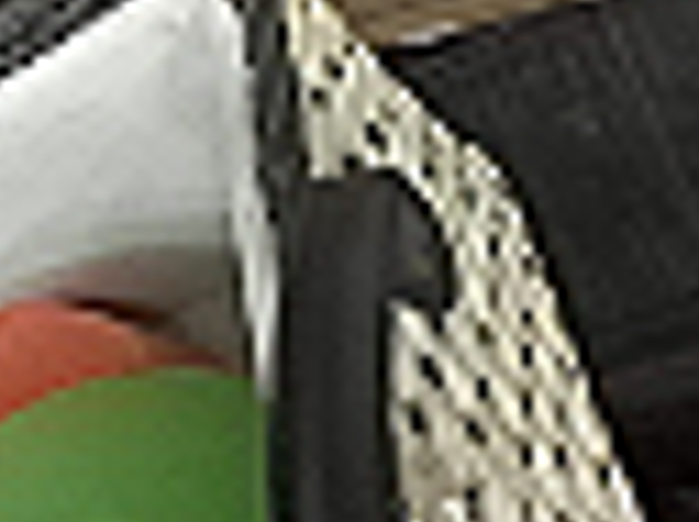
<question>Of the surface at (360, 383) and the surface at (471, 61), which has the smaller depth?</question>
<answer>The surface at (360, 383).</answer>
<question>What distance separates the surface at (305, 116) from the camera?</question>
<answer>18.8 centimetres.</answer>
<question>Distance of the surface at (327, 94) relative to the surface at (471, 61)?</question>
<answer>37.3 centimetres.</answer>
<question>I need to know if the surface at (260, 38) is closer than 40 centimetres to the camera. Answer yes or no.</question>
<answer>Yes.</answer>
